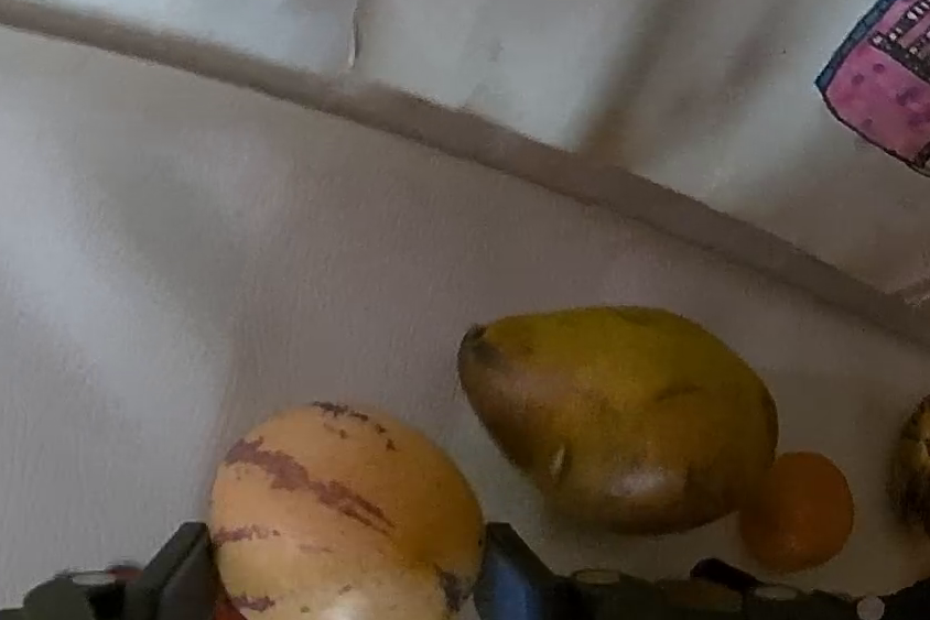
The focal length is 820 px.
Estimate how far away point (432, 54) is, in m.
0.15
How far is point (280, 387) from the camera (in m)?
0.18
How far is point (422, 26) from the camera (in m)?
0.15
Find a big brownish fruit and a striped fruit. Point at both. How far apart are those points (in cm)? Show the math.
Big brownish fruit: pixel (640, 425), depth ≈ 15.8 cm
Striped fruit: pixel (346, 529), depth ≈ 12.5 cm
Gap in the image plane ≈ 6.1 cm
Depth gap = 15.8 − 12.5 = 3.3 cm
Distance = √(gap in the image plane² + depth gap²) = √(6.1² + 3.3²) = 6.9 cm
